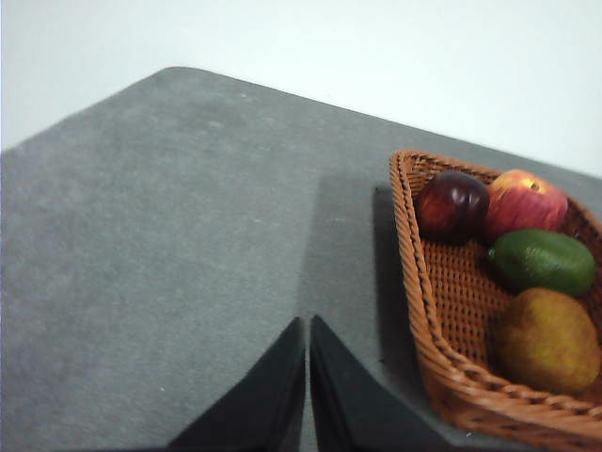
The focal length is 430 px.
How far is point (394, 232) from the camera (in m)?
0.41
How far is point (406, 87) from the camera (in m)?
0.67
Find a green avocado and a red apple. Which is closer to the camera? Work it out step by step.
Green avocado: at (531, 256), depth ≈ 32.9 cm
Red apple: at (523, 200), depth ≈ 36.7 cm
Compare the depths: 32.9 < 36.7
Answer: green avocado
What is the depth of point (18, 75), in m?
0.72
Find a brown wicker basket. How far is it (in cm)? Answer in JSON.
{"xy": [456, 303], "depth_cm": 32.3}
